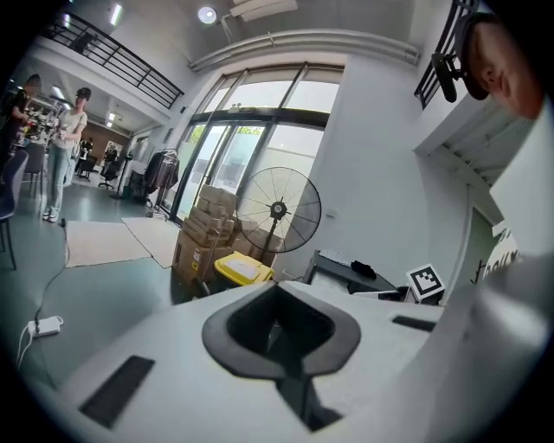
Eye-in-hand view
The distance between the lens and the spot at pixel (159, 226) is 1.98 m.
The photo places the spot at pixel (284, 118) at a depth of 1.92 m.
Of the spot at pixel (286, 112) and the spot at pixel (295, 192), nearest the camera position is the spot at pixel (295, 192).
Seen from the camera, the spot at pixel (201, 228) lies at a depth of 1.14 m.
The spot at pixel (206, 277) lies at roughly 1.07 m from the camera.
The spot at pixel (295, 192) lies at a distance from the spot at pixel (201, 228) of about 0.96 m.
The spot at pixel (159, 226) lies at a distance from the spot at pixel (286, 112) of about 3.10 m.
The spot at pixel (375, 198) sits 1.20 m from the camera.
